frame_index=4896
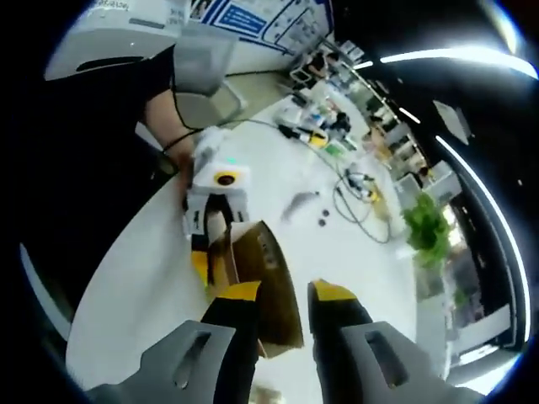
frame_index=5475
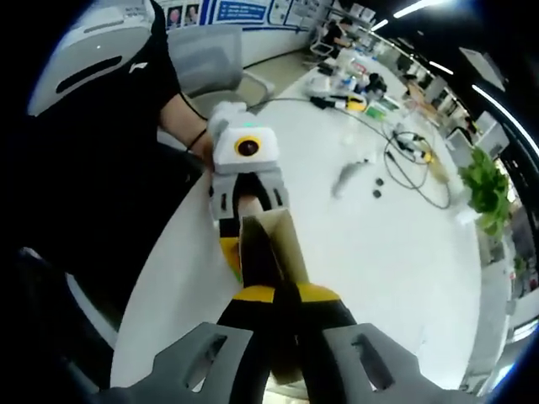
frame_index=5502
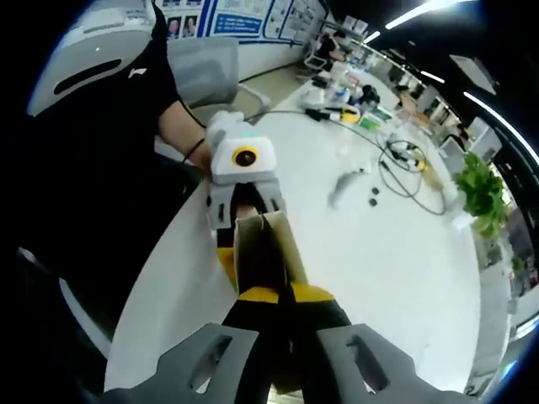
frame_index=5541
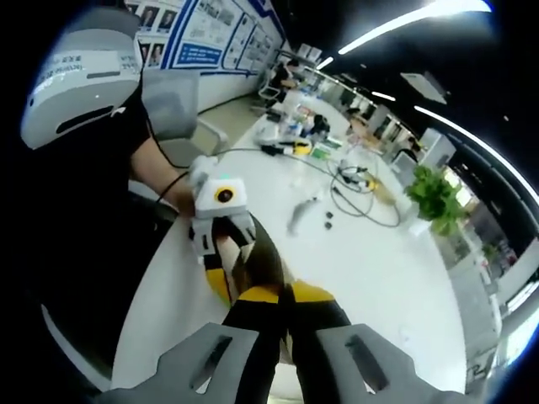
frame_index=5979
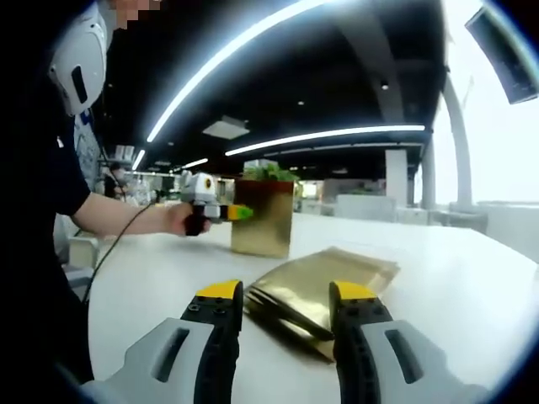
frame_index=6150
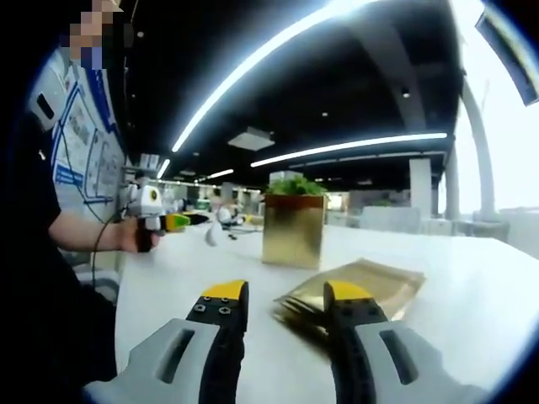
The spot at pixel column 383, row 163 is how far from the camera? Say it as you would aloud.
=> Two hundred inches
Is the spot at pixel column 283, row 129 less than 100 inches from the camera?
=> No
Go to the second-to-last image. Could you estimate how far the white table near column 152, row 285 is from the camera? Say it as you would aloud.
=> Seven inches
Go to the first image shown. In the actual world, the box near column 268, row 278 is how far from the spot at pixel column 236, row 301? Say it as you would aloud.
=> Three inches
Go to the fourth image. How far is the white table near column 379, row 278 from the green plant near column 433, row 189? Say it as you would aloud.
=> Eighteen inches
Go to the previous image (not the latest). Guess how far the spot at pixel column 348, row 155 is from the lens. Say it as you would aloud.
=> Two hundred inches
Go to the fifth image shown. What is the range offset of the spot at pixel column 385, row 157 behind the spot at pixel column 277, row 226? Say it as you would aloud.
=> One hundred eighty-five inches
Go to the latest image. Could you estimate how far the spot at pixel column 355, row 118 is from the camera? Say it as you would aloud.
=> One hundred twenty-six inches
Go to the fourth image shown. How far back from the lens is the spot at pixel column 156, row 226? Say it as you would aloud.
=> Sixteen inches
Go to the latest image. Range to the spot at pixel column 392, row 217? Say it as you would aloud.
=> Forty-one inches
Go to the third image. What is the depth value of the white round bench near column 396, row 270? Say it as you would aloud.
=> Twelve inches
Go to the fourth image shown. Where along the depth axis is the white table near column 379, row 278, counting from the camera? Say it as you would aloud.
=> Sixteen inches
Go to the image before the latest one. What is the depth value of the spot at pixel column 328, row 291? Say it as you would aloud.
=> Six inches
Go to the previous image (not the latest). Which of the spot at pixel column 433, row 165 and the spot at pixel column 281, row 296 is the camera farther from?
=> The spot at pixel column 433, row 165
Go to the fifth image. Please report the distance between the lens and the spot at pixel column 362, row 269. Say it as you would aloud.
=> Eight inches
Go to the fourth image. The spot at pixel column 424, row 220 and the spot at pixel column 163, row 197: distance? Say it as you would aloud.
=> Thirty-seven inches
